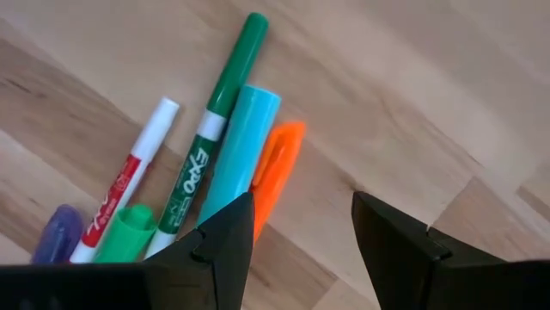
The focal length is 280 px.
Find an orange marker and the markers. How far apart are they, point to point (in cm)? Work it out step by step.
Orange marker: at (274, 176), depth ≈ 12.5 cm
Markers: at (244, 136), depth ≈ 12.0 cm
Offset across the image ≈ 2.2 cm
Depth offset = 12.5 - 12.0 = 0.5 cm
Total distance = √(offset across the image² + depth offset²) = √(2.2² + 0.5²) = 2.3 cm
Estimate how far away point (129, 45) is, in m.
0.130
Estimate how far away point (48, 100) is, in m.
0.133
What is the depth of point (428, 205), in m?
0.135
